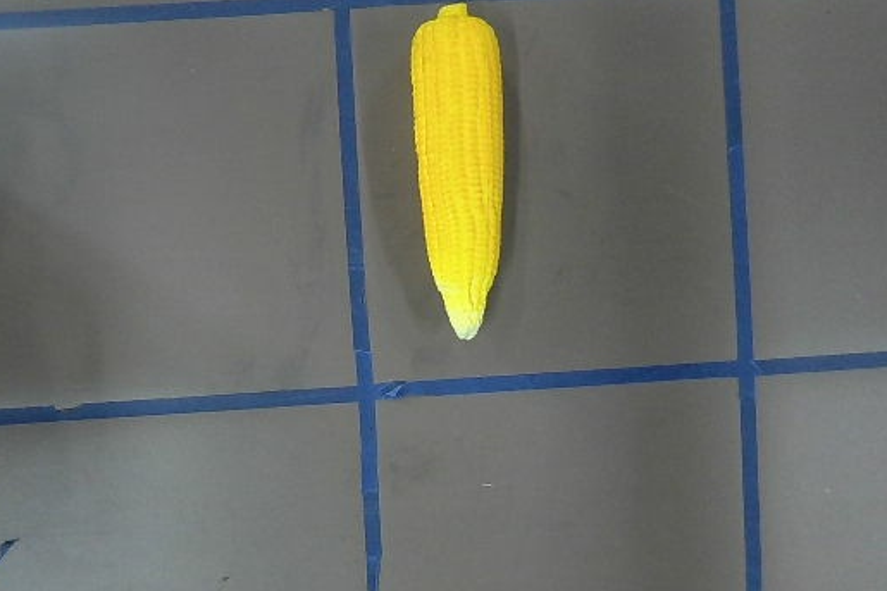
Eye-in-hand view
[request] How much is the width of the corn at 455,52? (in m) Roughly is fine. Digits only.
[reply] 0.05
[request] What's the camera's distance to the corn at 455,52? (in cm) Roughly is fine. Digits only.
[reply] 44
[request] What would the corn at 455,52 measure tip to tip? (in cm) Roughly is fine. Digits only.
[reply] 19
